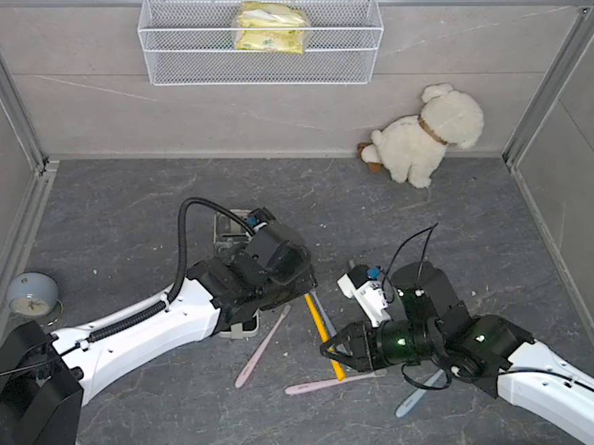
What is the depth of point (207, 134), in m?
1.230
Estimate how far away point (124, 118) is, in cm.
115.2
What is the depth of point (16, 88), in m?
1.108
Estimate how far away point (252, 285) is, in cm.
63.0
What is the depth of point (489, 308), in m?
0.974
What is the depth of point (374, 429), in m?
0.834
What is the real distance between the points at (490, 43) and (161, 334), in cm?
90.7
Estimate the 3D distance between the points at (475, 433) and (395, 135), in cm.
61.9
